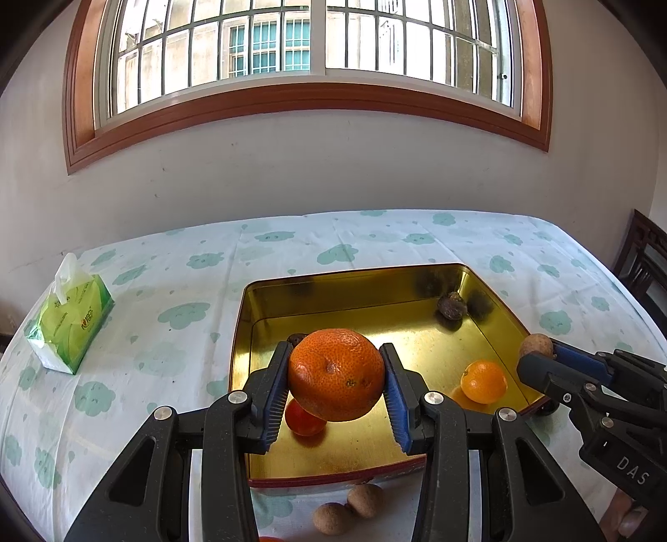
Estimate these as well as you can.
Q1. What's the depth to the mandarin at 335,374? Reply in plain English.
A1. Around 3.7 inches.

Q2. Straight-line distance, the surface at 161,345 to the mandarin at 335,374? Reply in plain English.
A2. Somewhere around 9.1 inches.

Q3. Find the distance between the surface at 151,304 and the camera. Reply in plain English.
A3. Approximately 10.9 inches.

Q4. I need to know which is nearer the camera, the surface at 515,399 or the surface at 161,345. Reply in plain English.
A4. The surface at 515,399, it seems.

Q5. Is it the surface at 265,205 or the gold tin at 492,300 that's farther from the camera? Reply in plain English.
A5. The surface at 265,205.

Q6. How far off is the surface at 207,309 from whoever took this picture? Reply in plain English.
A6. That's 10.8 inches.

